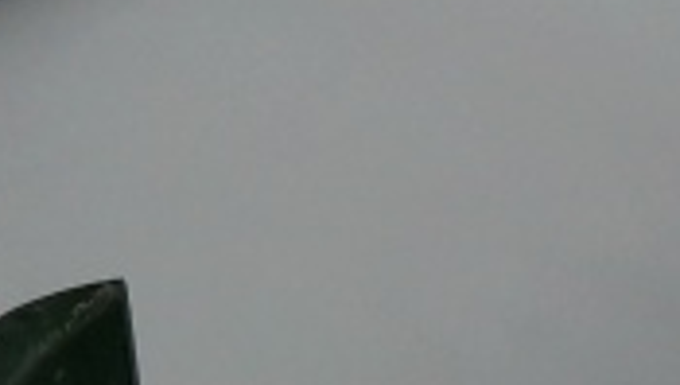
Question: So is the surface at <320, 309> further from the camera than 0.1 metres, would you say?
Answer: Yes.

